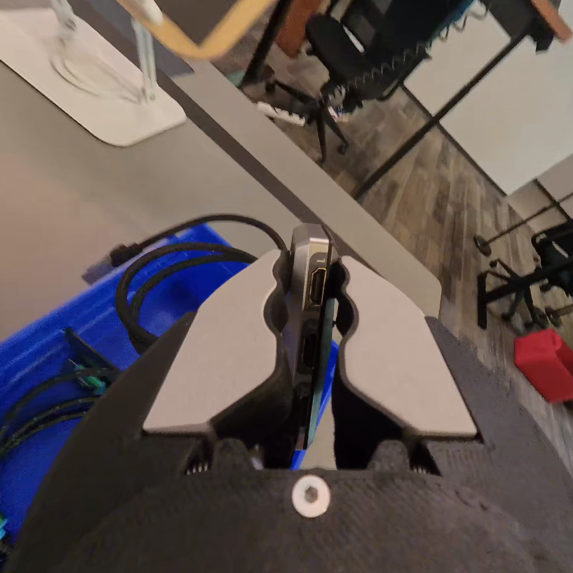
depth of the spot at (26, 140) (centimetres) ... 37.7
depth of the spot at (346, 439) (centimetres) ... 38.5
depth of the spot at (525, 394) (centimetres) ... 203.8
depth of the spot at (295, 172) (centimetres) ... 62.2
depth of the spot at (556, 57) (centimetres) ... 301.1
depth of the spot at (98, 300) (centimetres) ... 26.0
